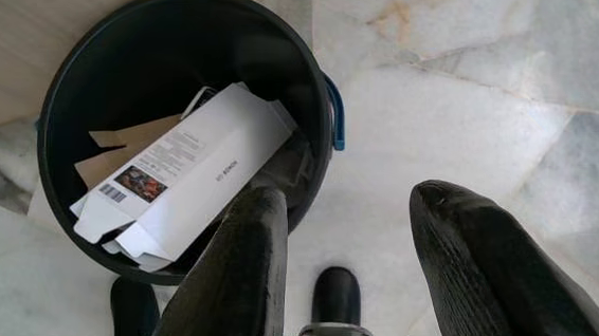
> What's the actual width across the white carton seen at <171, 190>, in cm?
About 11.0 cm.
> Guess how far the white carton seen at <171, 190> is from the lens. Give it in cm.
Close to 47.0 cm.
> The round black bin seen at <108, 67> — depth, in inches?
That's 18.8 in.
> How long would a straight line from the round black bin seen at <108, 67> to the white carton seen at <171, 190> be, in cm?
I get 15.5 cm.
